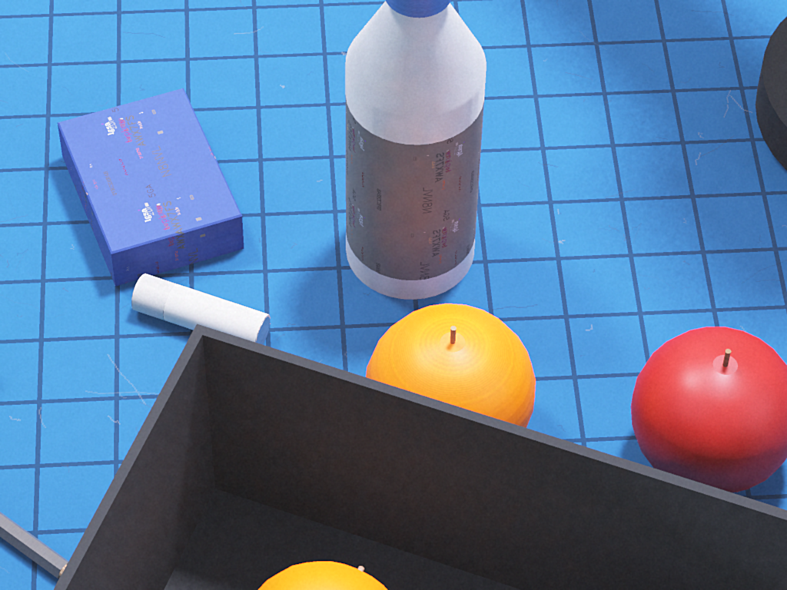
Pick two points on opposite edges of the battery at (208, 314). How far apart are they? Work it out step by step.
Physical size ≈ 6.7 cm
Edge pixels: (134, 290), (266, 334)
Size in the image = √((266 − 134)² + (334 − 290)²) = 139 px
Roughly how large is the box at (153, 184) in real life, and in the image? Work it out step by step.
Physical size ≈ 6.9 cm
Edge pixels: (85, 212), (215, 159)
Size in the image = √((215 − 85)² + (212 − 159)²) = 140 px
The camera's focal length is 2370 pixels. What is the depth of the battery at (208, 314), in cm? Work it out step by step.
Depth = focal length × physical size ÷ size in the image = 2370 × 6.7 ÷ 139 = 114.2 cm
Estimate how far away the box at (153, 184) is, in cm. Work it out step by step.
Depth = focal length × physical size ÷ size in the image = 2370 × 6.9 ÷ 140 = 116.8 cm
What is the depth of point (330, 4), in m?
1.27
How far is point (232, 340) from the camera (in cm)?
98.7
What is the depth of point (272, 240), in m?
1.17
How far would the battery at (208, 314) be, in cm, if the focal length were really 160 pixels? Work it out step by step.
Depth = focal length × physical size ÷ size in the image = 160 × 6.7 ÷ 139 = 7.7 cm
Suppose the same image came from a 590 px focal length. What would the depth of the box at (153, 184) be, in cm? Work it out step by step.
Depth = focal length × physical size ÷ size in the image = 590 × 6.9 ÷ 140 = 29.1 cm
